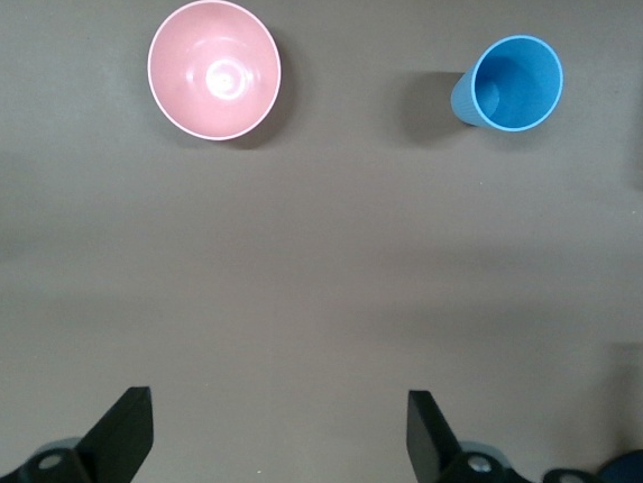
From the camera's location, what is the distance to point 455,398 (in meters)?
0.564

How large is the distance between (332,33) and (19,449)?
26.33 inches

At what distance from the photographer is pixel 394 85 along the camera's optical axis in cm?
49.2

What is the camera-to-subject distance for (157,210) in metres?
0.515

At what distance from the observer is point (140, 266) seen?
0.527 meters

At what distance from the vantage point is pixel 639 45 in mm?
488

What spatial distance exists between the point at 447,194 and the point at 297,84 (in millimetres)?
215

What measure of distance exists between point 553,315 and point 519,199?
155 millimetres

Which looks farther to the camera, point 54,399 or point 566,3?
point 54,399

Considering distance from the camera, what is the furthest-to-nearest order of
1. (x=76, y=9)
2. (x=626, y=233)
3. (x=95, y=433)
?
(x=626, y=233), (x=76, y=9), (x=95, y=433)

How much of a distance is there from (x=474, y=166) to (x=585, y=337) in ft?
0.862

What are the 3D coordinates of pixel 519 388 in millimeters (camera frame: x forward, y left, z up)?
(563, -255, -189)

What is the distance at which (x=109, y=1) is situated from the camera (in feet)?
1.549

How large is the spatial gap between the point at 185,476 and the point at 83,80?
0.521 m

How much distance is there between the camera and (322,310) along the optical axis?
0.540m

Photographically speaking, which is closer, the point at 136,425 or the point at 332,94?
the point at 136,425

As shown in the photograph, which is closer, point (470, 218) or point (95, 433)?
point (95, 433)

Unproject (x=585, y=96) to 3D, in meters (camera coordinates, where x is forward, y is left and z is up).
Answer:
(0.497, -0.301, 0.166)

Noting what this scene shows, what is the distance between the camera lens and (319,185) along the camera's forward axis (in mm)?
512

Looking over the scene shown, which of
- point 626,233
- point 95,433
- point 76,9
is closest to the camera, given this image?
point 95,433

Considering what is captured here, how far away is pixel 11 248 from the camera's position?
1.711 feet

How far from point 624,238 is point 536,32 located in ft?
0.873

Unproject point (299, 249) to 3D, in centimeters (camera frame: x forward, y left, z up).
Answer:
(52.6, 2.7, -1.0)
